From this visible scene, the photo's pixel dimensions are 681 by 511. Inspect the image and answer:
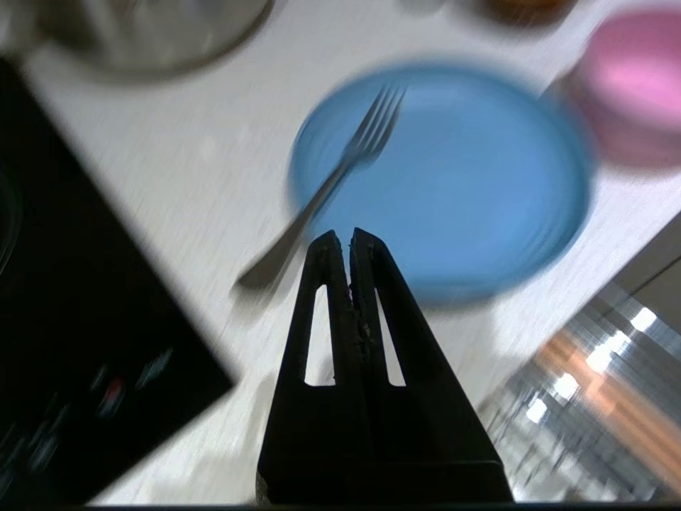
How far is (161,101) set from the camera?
16.55 inches

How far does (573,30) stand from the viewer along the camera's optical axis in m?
0.430

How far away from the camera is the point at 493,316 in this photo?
299 mm

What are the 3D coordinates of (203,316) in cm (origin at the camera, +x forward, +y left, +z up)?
(30.7, 9.4, -4.2)

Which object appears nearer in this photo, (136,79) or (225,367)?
(225,367)

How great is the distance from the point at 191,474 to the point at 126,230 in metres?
0.189

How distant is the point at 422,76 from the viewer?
1.266 feet

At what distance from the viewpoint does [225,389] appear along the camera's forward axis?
0.282 meters

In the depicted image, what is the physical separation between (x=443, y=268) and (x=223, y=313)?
15.0cm

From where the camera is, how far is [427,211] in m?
0.338

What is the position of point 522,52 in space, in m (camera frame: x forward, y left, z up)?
(0.421, -0.159, 0.179)

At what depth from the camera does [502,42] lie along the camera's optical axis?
1.407ft

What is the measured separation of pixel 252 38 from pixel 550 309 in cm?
37.1

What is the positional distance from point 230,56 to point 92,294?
0.268 m

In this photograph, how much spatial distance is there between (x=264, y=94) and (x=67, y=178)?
0.186 meters

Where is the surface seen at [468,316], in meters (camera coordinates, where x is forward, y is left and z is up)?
(0.300, -0.080, -0.039)

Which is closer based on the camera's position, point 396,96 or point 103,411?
point 103,411

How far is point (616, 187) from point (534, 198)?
2.55 inches

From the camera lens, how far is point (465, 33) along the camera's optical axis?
1.439ft

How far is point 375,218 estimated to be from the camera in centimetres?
33.7

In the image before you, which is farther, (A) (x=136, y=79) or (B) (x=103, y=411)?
(A) (x=136, y=79)
